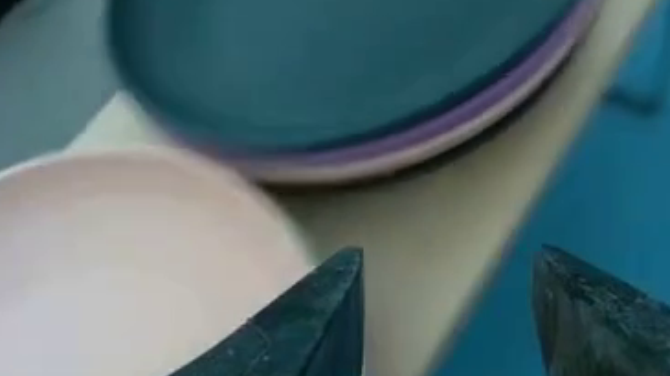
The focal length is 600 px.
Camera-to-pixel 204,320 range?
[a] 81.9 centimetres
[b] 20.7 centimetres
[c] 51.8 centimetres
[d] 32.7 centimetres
b

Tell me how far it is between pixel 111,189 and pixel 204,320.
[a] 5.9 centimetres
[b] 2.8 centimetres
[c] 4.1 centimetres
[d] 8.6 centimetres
a

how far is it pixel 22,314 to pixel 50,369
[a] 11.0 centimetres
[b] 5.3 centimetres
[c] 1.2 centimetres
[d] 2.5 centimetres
d

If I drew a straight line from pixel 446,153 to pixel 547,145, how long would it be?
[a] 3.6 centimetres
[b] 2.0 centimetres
a

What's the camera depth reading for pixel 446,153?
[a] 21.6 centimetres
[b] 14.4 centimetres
a

